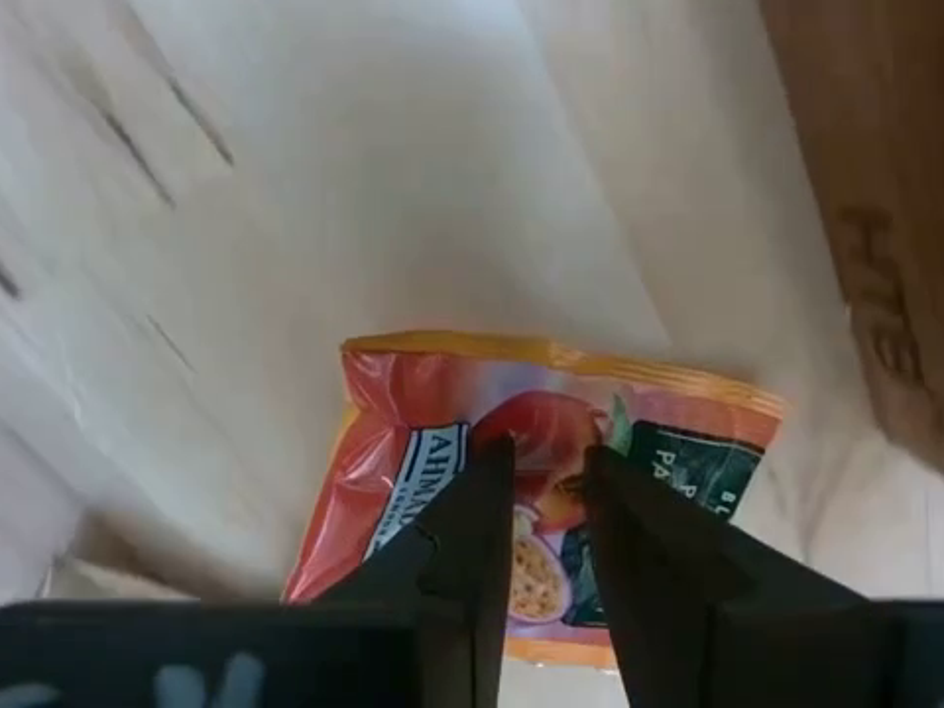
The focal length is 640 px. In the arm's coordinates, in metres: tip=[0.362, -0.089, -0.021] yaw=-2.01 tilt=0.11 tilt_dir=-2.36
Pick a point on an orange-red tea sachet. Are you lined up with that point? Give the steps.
Orange-red tea sachet: at (531, 482)
Going straight down, the gripper lands at: (548, 467)
Offset right in the picture ≈ -0.005 m
Offset up in the picture ≈ 0.003 m
Picture right, in the arm's axes = (cos(yaw), sin(yaw)) = (cos(-2.01), sin(-2.01)) = (-0.425, -0.905)
Picture up, in the arm's axes = (-sin(yaw), cos(yaw)) = (0.905, -0.425)
Move = offset right × picture right + offset up × picture up = -0.005 × (-0.425, -0.905) + 0.003 × (0.905, -0.425) = (0.005, 0.003) m
Target = tip + move = (0.362, -0.089) + (0.005, 0.003) = (0.367, -0.086) m
Length of the move = √(0.005² + 0.003²) = 0.006 m
Lined up (within 0.02 m)? 0.006 < 0.02, so yes
